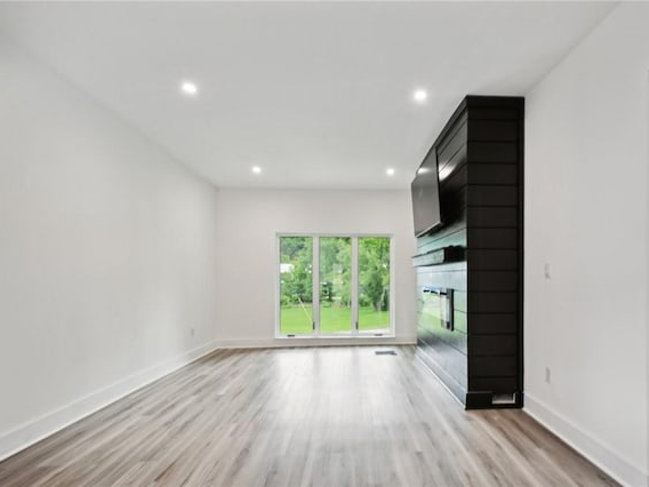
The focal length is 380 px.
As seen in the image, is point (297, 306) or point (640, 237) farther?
point (297, 306)

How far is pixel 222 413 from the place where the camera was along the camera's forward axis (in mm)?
3222

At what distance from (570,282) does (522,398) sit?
120 cm

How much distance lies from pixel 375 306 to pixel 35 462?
508cm

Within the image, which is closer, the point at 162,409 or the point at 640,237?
the point at 640,237

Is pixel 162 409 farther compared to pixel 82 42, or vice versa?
pixel 162 409

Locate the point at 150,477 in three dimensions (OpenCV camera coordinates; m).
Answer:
(-1.00, 1.34, 2.19)

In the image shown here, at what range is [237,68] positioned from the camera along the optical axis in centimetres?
278

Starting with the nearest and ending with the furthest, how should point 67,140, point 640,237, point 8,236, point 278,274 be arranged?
point 640,237 < point 8,236 < point 67,140 < point 278,274

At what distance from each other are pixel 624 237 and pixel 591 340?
0.69 meters

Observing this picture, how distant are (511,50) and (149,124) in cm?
329

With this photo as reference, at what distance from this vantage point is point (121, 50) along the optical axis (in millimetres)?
2572

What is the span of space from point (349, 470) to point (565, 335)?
1.72 meters

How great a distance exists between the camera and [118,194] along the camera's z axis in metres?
3.68

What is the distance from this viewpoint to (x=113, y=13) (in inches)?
86.8

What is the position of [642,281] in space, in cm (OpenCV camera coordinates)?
(167, 20, 195)

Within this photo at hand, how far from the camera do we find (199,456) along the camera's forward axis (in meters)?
2.43

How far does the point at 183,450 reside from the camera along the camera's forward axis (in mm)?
2516

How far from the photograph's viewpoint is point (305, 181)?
20.0 feet

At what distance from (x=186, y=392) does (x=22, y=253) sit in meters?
2.02

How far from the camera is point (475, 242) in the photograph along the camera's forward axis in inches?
128

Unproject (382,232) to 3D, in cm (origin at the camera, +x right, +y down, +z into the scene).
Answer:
(101, -19, 661)

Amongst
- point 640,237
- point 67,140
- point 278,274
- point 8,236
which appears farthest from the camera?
point 278,274
